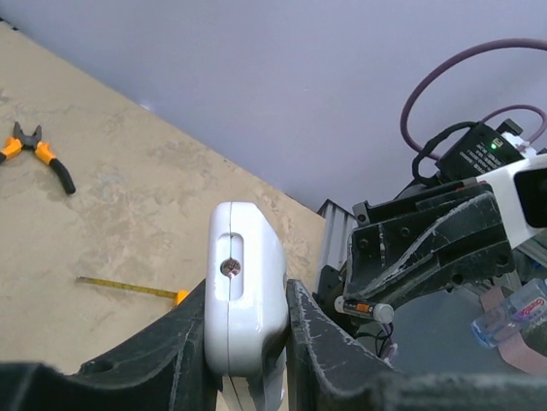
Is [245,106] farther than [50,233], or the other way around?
[245,106]

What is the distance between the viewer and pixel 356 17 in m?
0.675

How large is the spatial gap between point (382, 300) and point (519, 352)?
0.668 meters

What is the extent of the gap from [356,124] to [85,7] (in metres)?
0.532

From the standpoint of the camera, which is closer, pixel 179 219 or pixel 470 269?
pixel 470 269

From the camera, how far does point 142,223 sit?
56.6cm

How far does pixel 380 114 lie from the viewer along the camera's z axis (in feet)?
2.445

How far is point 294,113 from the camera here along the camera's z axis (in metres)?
0.778

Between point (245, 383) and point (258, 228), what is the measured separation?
1.56 inches

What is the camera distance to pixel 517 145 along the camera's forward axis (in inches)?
13.13

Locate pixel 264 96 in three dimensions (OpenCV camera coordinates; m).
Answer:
(-0.017, -0.199, 0.774)

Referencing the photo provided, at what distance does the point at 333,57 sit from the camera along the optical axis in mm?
714

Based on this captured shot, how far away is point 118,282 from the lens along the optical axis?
466 millimetres

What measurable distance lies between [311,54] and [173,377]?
28.07 inches

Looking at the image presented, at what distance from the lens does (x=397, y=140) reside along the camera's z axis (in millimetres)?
764

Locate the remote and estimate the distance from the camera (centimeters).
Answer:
[243,292], 10.2 centimeters

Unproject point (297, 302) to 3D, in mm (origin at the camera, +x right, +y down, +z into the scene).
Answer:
(7, 27, 116)

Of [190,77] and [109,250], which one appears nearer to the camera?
[109,250]
